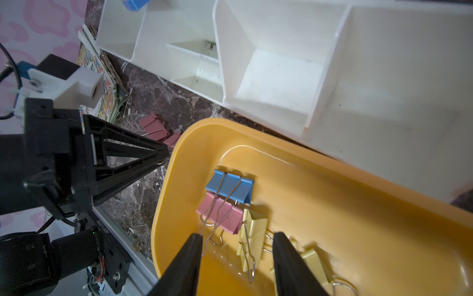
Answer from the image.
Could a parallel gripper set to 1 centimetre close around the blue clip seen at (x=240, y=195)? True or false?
false

